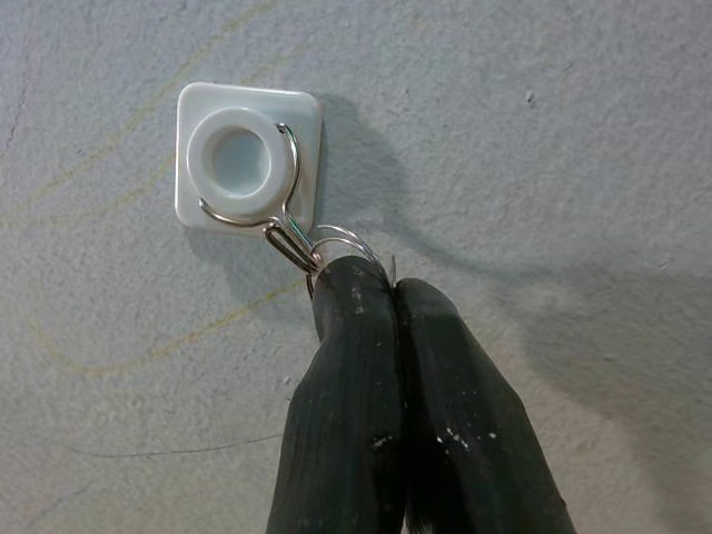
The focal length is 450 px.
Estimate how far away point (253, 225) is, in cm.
13.3
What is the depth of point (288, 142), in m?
0.128
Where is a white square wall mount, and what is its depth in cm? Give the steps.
Position in the image: (234, 164)
Opposite edges: (239, 234), (252, 88)
Size in pixels = √((252 - 239)² + (234 - 88)²) = 147 px
Physical size ≈ 4.3 cm
Depth = focal length × physical size / size in pixels = 450 × 4.3 / 147 = 13.2 cm
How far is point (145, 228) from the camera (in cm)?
14.5
